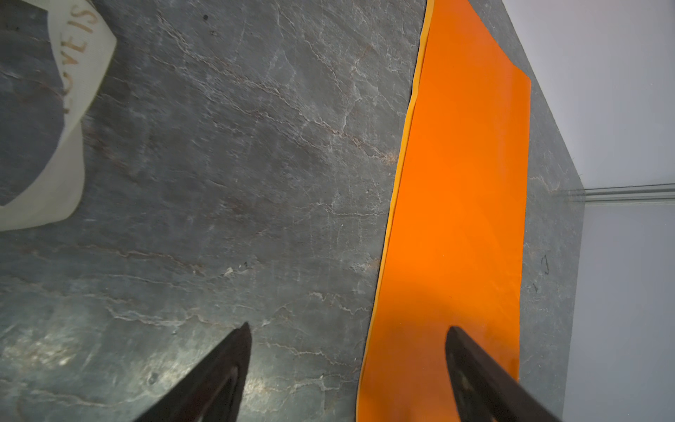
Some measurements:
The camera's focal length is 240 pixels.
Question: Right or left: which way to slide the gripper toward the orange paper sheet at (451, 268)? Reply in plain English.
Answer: From the hand's current position, the orange paper sheet at (451, 268) is to the right.

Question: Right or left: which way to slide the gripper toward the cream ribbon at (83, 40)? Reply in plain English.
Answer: From the hand's current position, the cream ribbon at (83, 40) is to the left.

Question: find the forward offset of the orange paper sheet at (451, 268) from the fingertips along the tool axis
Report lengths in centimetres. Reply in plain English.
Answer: The approach depth from the fingertips to the orange paper sheet at (451, 268) is about 16.6 centimetres.

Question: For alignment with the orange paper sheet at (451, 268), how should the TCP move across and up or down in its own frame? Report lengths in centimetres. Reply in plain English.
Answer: In gripper coordinates, pointing the fingers straight at the orange paper sheet at (451, 268) calls for a shift of 13.8 centimetres right and 10.5 centimetres down.

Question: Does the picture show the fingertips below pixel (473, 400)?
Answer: No.

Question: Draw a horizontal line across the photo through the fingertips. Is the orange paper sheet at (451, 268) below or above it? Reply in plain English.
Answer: In the photo, the orange paper sheet at (451, 268) is above the fingertips.

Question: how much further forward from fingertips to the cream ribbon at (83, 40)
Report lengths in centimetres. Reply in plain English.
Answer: Looking down the gripper's axis, the fingertips are behind the cream ribbon at (83, 40) by 6.9 centimetres.

